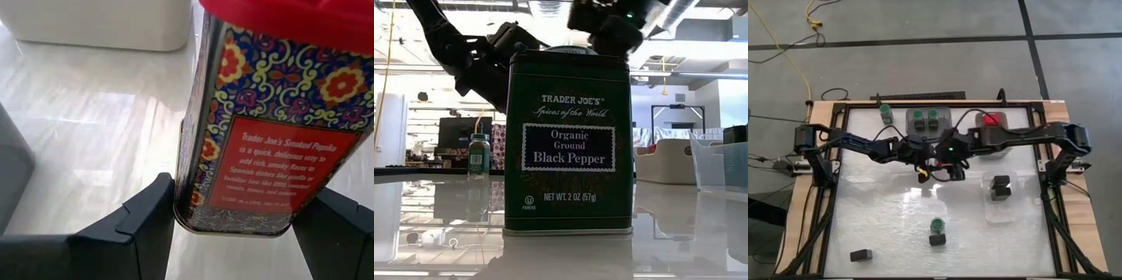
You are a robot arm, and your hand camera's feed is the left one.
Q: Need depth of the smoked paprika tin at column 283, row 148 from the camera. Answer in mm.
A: Looks like 58 millimeters.
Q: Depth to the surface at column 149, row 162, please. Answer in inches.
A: The camera is 7.5 inches from the surface at column 149, row 162.
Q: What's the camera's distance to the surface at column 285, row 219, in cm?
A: It's about 8.0 centimeters away.
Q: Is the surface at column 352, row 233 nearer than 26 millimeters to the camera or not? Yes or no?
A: no
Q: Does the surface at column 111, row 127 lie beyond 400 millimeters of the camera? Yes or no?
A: no
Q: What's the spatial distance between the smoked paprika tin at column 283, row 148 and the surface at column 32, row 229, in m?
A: About 0.166 meters apart.
